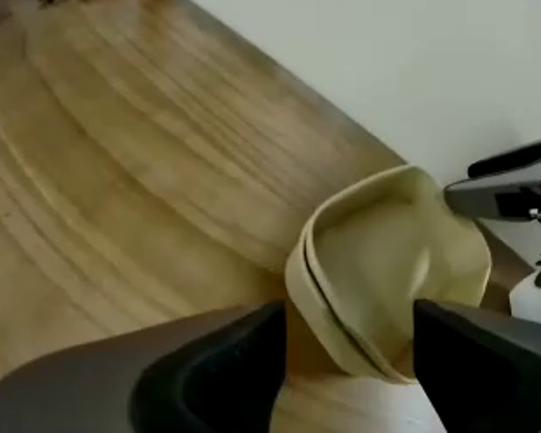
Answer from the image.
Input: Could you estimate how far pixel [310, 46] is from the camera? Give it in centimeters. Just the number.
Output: 27.2
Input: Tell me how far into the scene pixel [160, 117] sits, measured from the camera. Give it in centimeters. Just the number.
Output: 20.4
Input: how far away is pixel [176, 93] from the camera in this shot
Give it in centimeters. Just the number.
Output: 22.1
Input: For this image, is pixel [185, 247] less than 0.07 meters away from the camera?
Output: no
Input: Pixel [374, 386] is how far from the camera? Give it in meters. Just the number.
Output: 0.156
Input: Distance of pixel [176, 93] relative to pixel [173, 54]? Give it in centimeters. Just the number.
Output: 6.1
